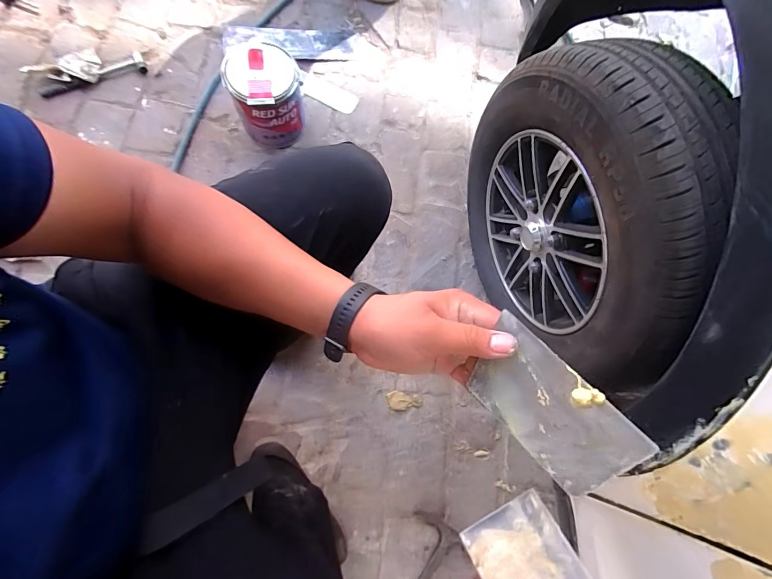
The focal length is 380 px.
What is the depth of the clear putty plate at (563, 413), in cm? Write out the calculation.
Endpoints: (500, 314), (653, 457)
Physical size ≈ 15.7 cm
Apparent size = √((653 − 500)² + (457 − 314)²) = 209 px
Distance from the camera = focal length × physical size ÷ apparent size = 380 × 15.7 ÷ 209 = 28.5 cm
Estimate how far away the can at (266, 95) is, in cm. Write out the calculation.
Endpoints: (241, 43), (289, 146)
Physical size ≈ 26.4 cm
Apparent size = √((289 − 241)² + (146 − 43)²) = 114 px
Distance from the camera = focal length × physical size ÷ apparent size = 380 × 26.4 ÷ 114 = 88.0 cm
